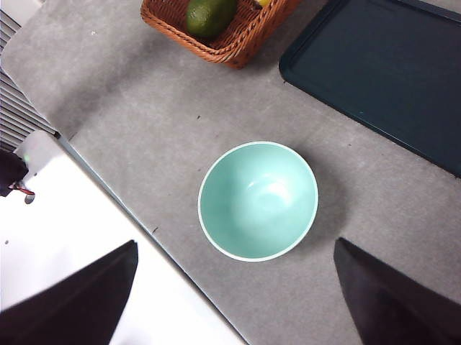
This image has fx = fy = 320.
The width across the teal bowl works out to 0.117 metres.
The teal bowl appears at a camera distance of 0.364 metres.
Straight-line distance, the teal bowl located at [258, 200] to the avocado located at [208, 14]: 0.249 metres.
